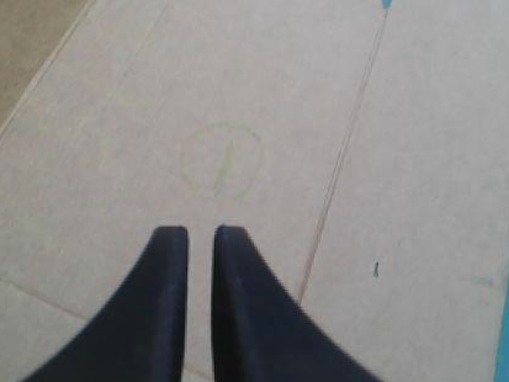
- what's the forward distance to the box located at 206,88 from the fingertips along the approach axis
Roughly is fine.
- 0.27 metres
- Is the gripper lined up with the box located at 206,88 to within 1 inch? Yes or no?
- no
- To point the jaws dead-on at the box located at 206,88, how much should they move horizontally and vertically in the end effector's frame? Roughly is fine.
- right: 0.01 metres, down: 0.05 metres
